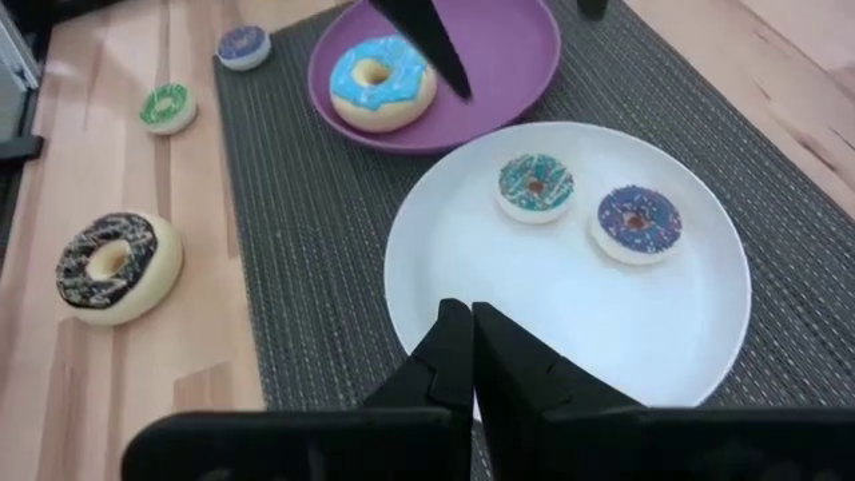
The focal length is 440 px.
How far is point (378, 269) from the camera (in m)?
0.287
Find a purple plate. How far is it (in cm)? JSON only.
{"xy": [502, 31], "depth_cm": 36.1}
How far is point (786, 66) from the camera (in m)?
0.309
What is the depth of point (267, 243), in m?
0.312
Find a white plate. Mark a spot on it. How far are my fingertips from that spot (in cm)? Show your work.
Where the fingertips would meet: at (471, 321), depth ≈ 10.9 cm
White plate: at (645, 322), depth ≈ 23.9 cm
Ahead = object depth - fingertip depth = 23.9 - 10.9 = 13.0 cm
Right of the fingertips ≈ 10.9 cm
Down from the fingertips ≈ 2.3 cm
Total distance = √(ahead² + right² + down²) = √(13.0² + 10.9² + 2.3²) = 17.1 cm
